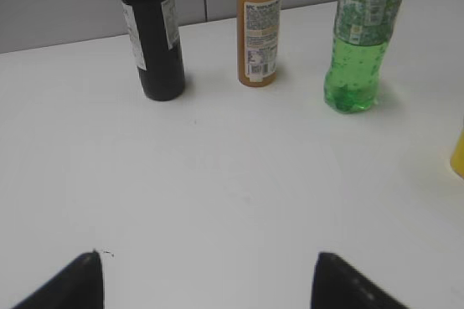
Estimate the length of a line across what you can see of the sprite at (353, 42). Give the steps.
Physical size: about 5.2 cm
Edges: (333, 37), (384, 52)
Size in the image = sqrt((384 - 333)^2 + (52 - 37)^2) = 53 px
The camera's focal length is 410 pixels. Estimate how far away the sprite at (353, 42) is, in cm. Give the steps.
Depth = focal length * physical size / size in the image = 410 * 5.2 / 53 = 40.2 cm
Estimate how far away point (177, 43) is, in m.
0.50
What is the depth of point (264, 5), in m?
0.45
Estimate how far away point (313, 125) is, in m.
0.50
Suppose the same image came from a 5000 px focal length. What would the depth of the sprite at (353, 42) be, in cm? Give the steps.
Depth = focal length * physical size / size in the image = 5000 * 5.2 / 53 = 490.6 cm
